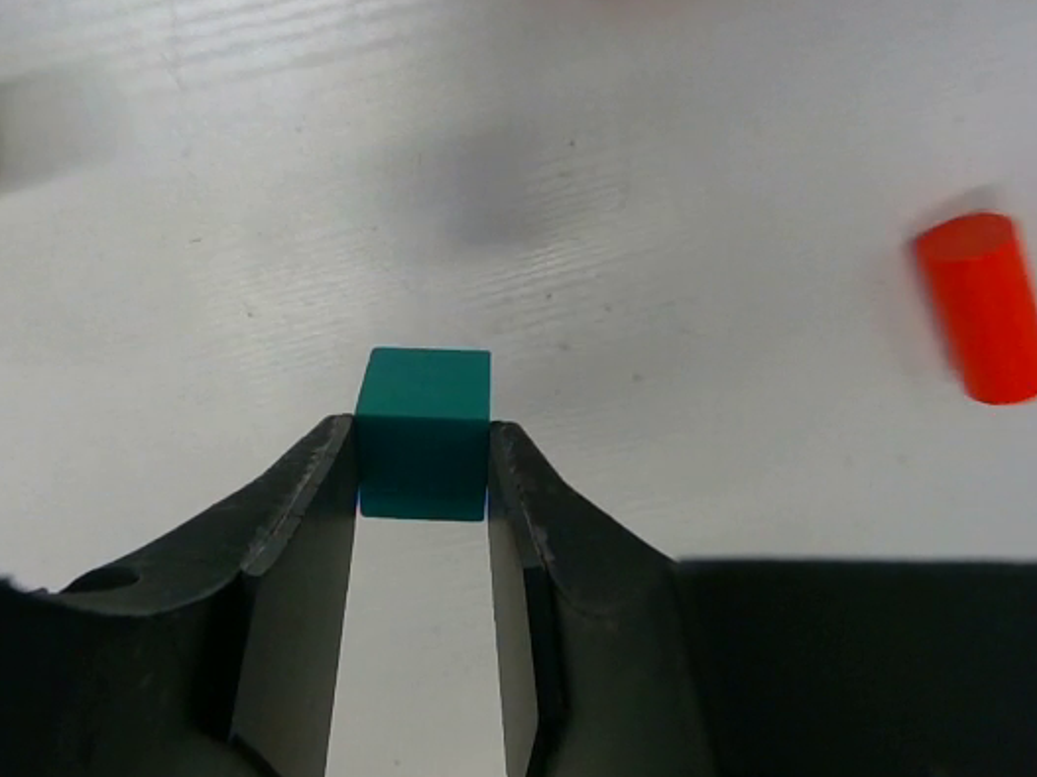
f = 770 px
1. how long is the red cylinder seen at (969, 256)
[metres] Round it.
0.06
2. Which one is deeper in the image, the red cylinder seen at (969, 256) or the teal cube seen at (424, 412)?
red cylinder
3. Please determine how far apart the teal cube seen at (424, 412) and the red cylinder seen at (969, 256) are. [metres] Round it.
0.16
